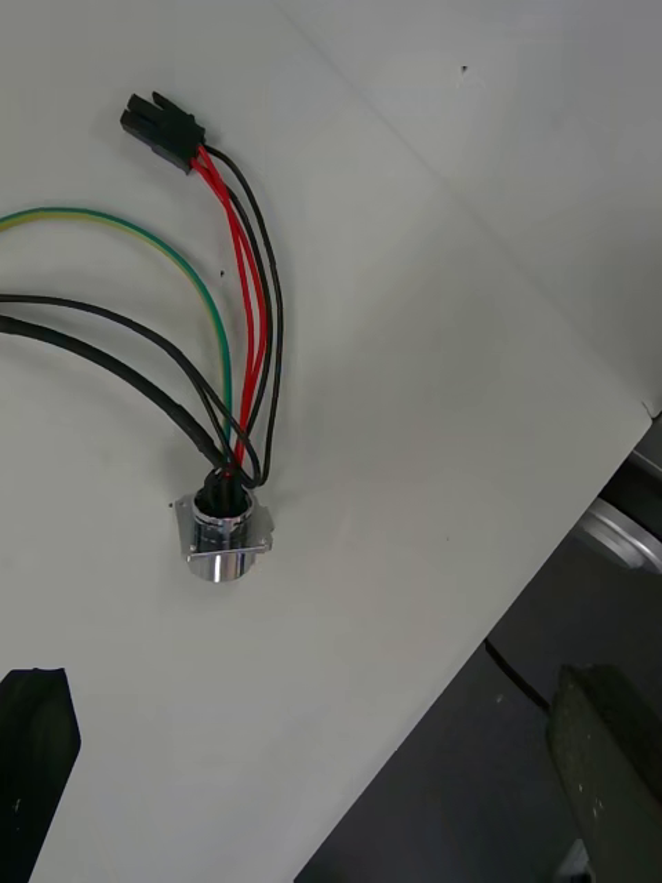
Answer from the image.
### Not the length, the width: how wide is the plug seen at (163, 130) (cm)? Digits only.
1.5

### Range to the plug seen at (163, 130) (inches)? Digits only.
6.7

